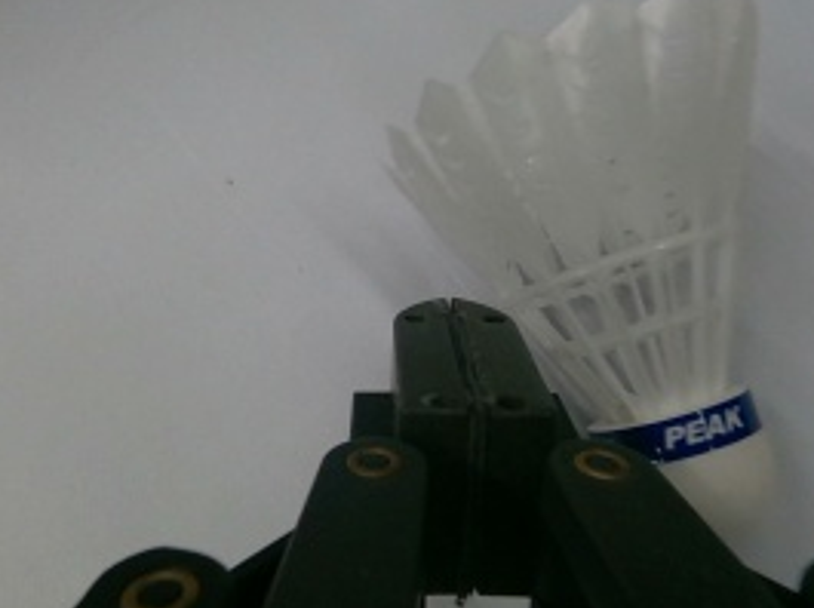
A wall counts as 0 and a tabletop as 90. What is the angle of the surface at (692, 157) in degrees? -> 72 degrees
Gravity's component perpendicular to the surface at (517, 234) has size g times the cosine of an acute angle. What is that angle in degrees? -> 38 degrees
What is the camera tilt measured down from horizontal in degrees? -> 67 degrees
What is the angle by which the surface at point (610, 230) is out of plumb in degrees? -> 70 degrees
